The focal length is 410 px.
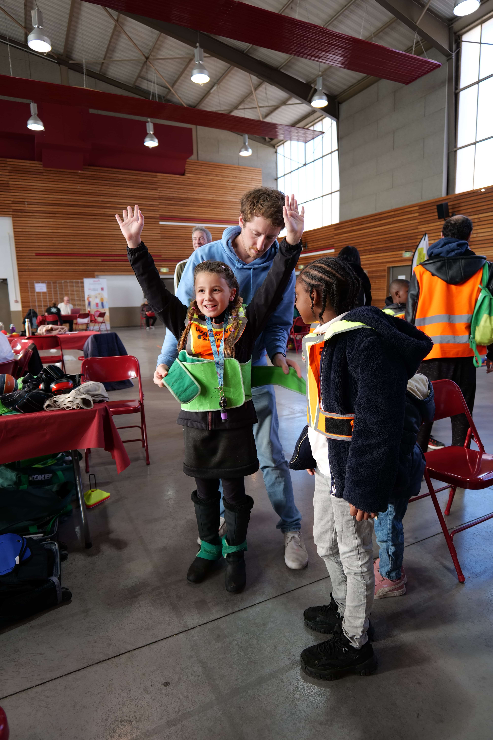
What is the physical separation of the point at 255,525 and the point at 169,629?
900 mm

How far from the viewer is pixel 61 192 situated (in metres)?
16.4

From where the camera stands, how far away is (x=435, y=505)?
202 centimetres

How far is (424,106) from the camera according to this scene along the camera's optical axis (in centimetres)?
1180

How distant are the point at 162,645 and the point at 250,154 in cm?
1554

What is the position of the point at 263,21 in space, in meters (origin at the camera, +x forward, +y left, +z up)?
(8.33, -0.34, 7.02)

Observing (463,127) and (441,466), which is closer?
(441,466)

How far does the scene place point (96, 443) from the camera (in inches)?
84.6

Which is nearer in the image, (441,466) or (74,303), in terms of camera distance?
(441,466)

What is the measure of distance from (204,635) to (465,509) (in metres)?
1.84

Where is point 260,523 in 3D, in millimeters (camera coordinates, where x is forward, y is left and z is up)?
(2523, -84, -934)

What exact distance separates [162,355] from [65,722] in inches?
54.5

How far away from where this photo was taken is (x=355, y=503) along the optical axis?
1.20m

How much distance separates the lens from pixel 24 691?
1.43 meters

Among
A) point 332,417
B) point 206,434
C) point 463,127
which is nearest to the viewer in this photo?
point 332,417

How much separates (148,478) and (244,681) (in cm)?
194

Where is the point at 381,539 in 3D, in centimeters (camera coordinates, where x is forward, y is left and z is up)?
(184, -60, -75)

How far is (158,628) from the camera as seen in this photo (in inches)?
66.7

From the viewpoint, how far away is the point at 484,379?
256 inches

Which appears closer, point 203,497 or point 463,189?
point 203,497

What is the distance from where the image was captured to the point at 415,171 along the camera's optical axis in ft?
40.9

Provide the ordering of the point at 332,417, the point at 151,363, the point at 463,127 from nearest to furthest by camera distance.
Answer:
the point at 332,417 < the point at 151,363 < the point at 463,127

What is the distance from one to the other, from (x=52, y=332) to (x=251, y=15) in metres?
7.30
